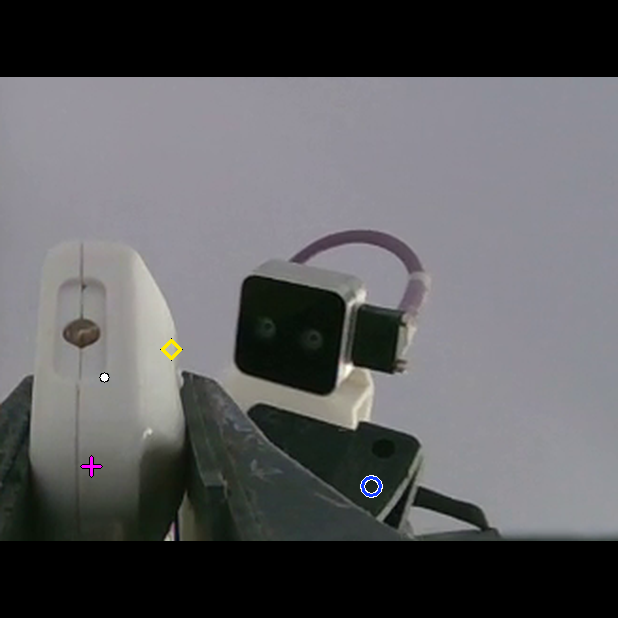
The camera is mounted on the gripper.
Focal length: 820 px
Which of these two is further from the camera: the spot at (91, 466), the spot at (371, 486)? The spot at (371, 486)
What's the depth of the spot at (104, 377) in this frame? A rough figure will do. 107 millimeters
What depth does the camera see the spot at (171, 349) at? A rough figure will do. 123 millimeters
